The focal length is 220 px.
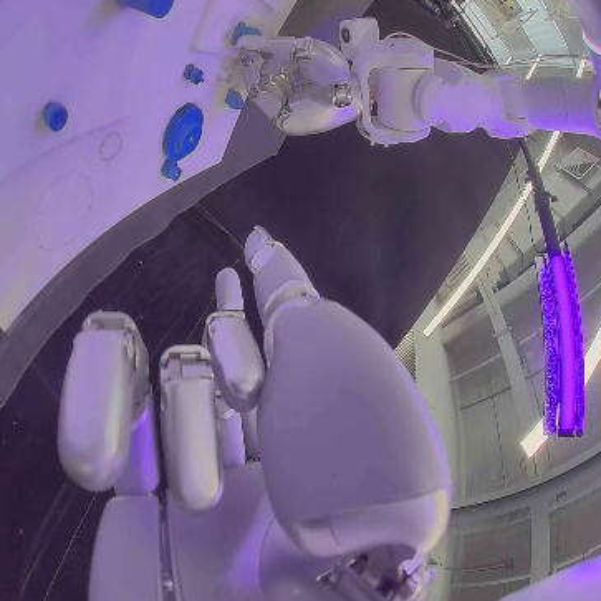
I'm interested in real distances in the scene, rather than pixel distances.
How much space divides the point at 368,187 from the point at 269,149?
1.810 feet

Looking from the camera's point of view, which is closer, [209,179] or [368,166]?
[209,179]

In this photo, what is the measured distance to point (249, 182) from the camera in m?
0.97

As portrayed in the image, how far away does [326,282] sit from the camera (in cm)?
117.9

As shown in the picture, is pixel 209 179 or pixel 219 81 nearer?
pixel 219 81

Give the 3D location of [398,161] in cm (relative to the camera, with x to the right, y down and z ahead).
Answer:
(46.7, -53.4, 94.8)

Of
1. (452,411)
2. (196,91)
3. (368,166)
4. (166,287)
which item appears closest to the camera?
(196,91)

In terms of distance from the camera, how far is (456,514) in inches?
47.07

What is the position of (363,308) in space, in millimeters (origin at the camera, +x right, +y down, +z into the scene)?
(358, 34, 1248)

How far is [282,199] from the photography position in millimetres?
1012

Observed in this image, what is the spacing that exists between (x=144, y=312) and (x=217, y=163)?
551mm

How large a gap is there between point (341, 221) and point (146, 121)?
0.97 meters

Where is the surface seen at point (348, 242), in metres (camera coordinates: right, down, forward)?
(0.241, -0.234, 1.102)

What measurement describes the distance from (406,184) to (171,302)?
44.60 inches

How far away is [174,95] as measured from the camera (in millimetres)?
178

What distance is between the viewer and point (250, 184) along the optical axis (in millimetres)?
972

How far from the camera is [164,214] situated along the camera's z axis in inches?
12.41

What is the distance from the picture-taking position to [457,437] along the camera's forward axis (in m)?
2.06

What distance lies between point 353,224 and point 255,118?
2.445 feet

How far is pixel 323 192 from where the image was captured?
1.00 meters

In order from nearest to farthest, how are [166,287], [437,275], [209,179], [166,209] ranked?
[166,209] → [209,179] → [166,287] → [437,275]

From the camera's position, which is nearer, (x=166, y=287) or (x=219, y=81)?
(x=219, y=81)

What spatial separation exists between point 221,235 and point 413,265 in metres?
1.01
